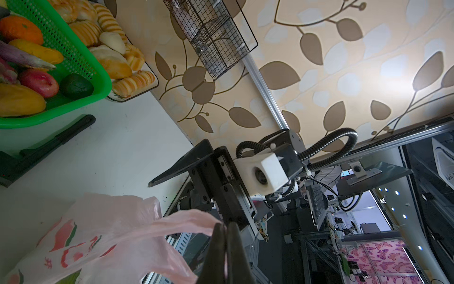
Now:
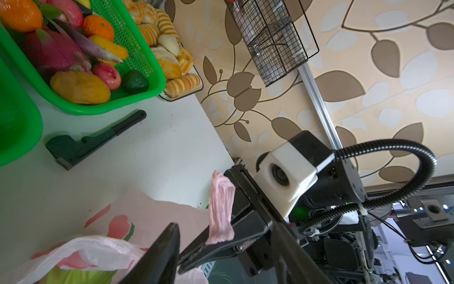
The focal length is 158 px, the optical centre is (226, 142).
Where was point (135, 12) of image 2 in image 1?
[66, 9]
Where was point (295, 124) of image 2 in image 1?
[249, 112]
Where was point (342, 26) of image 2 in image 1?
[275, 21]
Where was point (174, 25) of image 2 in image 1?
[117, 20]
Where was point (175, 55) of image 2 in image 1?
[121, 53]
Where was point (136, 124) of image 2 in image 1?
[85, 130]
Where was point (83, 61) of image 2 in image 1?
[5, 71]
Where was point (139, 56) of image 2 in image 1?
[77, 58]
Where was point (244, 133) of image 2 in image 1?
[205, 125]
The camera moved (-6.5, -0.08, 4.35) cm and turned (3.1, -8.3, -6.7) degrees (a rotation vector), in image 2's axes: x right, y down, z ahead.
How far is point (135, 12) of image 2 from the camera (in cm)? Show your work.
Match in image 1: (66, 9)
Lens distortion: small, but non-square pixels can throw off triangulation
Estimated depth ~ 51.5 cm
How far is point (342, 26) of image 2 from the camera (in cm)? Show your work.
Match in image 1: (275, 21)
Lens distortion: small, but non-square pixels can throw off triangulation
Estimated depth ~ 45.3 cm
